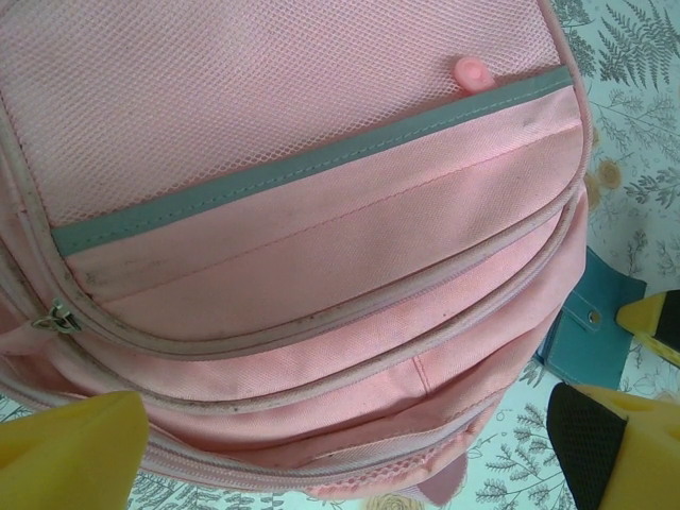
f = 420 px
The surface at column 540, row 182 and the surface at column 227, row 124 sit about 0.128 m from each other.
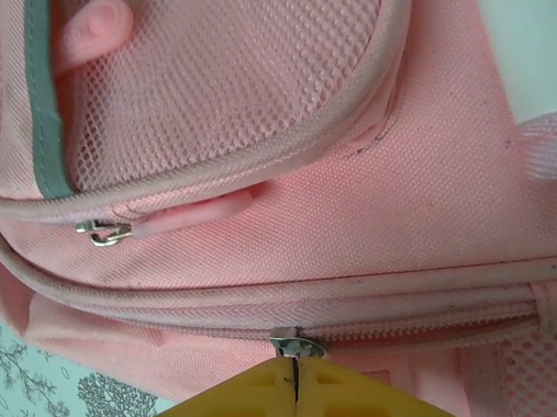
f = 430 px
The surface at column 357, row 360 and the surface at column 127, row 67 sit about 0.087 m from each other.
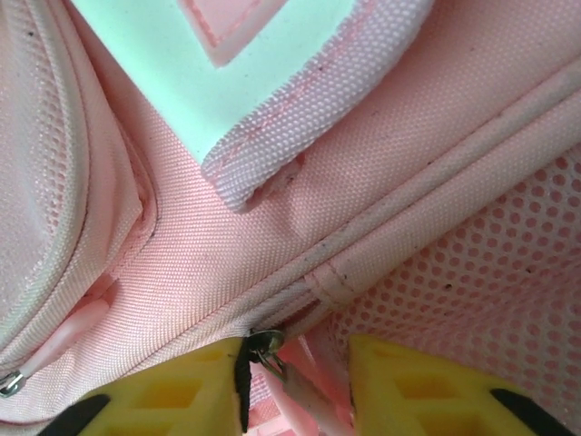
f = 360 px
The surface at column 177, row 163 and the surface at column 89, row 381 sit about 0.074 m from each other.
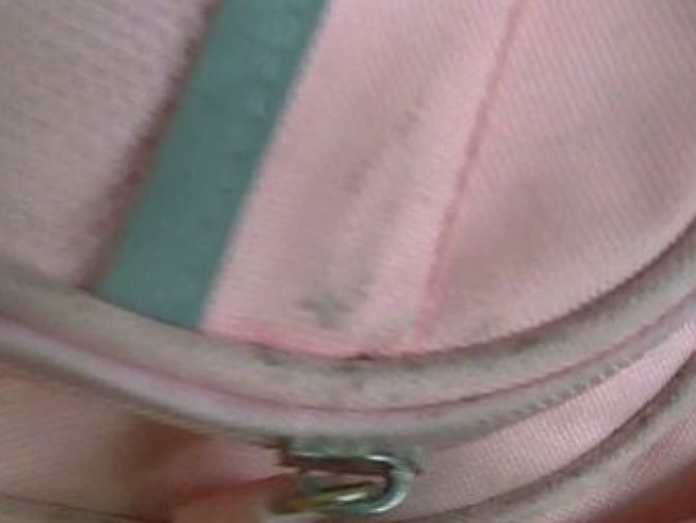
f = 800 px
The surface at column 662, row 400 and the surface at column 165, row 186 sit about 0.076 m from each other.
